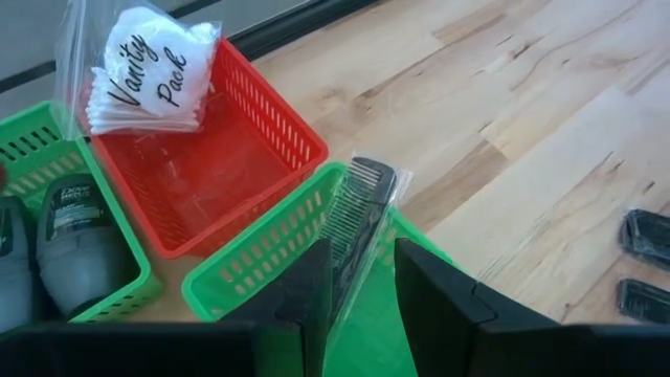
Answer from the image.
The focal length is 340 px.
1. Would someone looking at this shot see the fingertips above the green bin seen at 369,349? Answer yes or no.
Yes.
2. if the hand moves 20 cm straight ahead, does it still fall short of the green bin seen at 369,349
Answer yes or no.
no
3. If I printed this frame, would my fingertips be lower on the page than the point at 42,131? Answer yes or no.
Yes.
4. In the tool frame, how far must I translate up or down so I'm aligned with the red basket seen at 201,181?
Go 2.7 cm down.
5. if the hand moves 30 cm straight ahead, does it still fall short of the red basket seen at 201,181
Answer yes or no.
no
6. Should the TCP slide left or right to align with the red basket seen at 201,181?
Left, no doubt.
